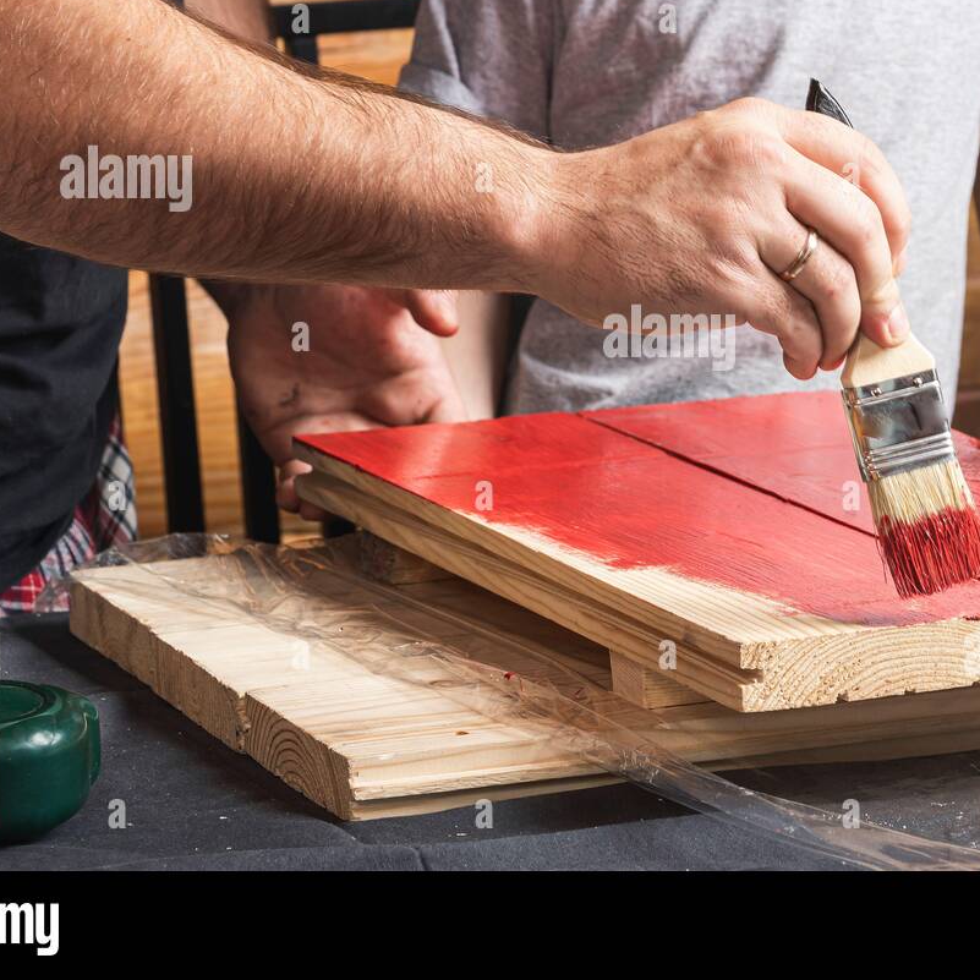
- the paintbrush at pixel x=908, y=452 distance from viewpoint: 112.3 cm.
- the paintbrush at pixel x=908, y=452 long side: 20.5 cm.
